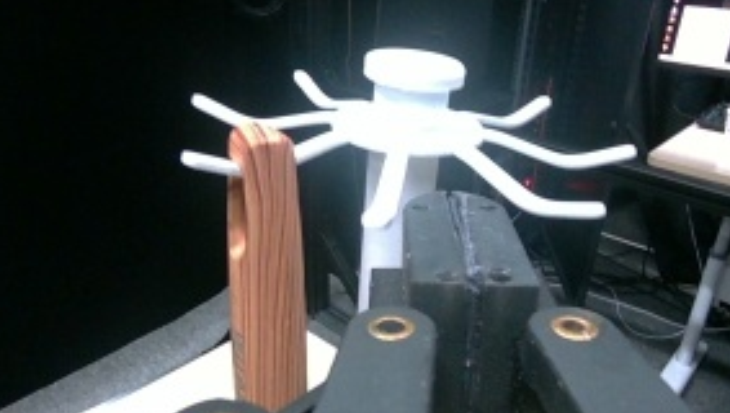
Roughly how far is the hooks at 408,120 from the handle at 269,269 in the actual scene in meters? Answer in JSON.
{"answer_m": 0.057}

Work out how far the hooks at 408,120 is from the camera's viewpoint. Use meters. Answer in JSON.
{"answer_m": 0.139}

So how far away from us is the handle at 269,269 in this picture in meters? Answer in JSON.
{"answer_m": 0.157}

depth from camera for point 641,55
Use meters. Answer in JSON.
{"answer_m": 1.478}

